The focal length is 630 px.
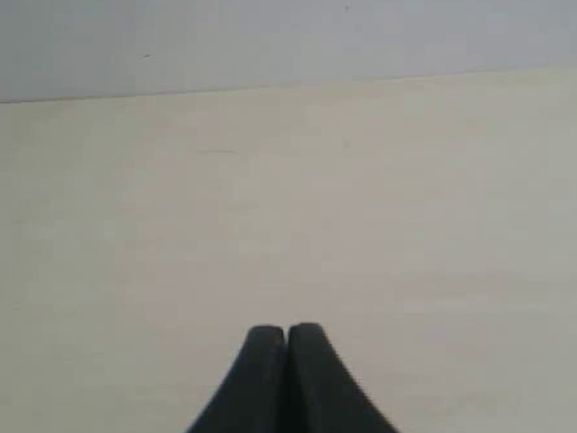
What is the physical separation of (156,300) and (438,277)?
18.0 cm

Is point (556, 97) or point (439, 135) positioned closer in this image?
point (439, 135)

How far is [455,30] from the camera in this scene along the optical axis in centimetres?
64.7

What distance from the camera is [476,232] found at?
45.0 cm

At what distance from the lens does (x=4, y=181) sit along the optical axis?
1.757 feet

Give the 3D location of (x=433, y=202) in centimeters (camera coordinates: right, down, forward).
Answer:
(10.9, -1.1, 48.2)

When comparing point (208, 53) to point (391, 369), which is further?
point (208, 53)

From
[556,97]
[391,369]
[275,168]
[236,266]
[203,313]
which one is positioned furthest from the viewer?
[556,97]

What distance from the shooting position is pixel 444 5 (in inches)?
24.86

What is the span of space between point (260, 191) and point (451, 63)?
0.29m

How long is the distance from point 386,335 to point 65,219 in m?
0.26

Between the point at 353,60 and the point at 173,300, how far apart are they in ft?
1.20

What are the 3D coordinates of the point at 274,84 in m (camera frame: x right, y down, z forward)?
(-0.015, -0.140, 0.672)

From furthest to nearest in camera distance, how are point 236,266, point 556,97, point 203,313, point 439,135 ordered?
point 556,97, point 439,135, point 236,266, point 203,313

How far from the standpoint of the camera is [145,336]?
379 millimetres

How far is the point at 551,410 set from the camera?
1.068 feet

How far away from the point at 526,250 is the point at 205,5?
0.38m

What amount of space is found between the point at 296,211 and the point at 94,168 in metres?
0.19

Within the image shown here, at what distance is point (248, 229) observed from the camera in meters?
0.46

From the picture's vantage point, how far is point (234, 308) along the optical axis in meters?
0.40

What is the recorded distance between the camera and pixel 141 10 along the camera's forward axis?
623 millimetres

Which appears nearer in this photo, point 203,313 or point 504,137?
point 203,313

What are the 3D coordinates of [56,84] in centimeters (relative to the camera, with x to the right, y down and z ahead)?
(-24.4, -13.9, 66.4)
